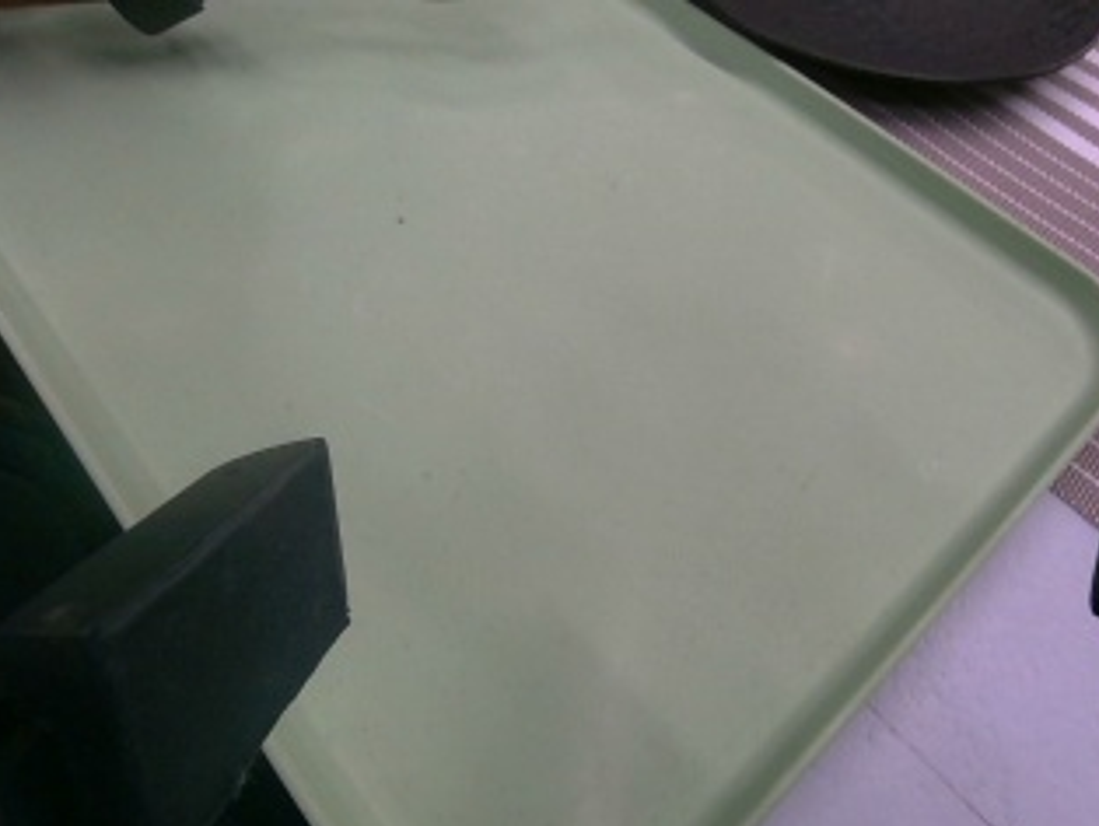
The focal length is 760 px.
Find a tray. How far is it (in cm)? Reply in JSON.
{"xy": [502, 239], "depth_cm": 24.9}
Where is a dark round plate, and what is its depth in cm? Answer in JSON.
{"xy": [901, 40], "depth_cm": 32.0}
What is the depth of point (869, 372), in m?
0.233
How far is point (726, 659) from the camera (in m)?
0.182
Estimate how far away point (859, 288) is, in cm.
25.1
